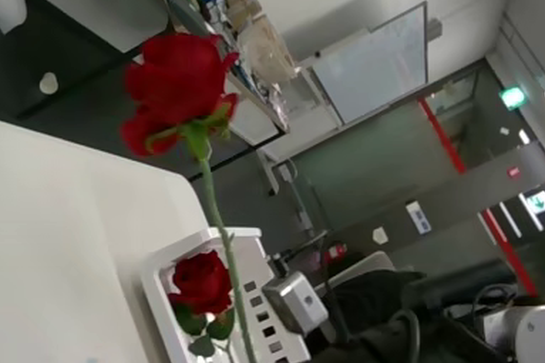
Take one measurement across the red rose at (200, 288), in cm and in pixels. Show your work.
Physical span: about 7.6 cm
Edge pixels: (200, 254), (200, 313)
Span in the image = 313 - 254 = 59 px
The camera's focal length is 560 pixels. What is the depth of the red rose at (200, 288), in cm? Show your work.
Depth = focal length * physical span / span in the image = 560 * 7.6 / 59 = 72.1 cm
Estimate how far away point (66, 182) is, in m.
0.687
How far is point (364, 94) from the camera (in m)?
4.824
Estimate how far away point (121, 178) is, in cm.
83.8
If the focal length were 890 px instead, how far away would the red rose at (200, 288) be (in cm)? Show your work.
Depth = focal length * physical span / span in the image = 890 * 7.6 / 59 = 114.6 cm
